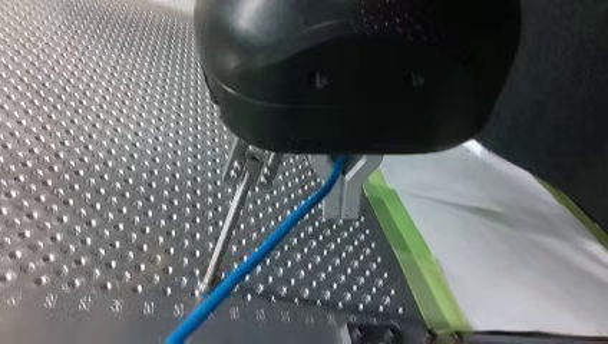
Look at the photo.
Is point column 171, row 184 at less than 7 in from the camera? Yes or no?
No

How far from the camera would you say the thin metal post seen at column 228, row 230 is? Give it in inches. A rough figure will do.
I'd estimate 12 in.

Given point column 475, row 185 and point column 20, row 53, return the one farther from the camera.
Point column 475, row 185 is the farther one.

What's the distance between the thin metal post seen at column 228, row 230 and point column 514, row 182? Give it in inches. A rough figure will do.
Roughly 24 in.

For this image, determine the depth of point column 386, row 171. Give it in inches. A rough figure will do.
24 in from the camera.

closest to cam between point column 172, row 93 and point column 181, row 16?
point column 172, row 93

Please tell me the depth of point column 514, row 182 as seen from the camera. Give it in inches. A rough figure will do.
Its depth is about 30 in.

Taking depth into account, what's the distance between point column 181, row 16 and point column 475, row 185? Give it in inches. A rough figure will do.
roughly 23 in

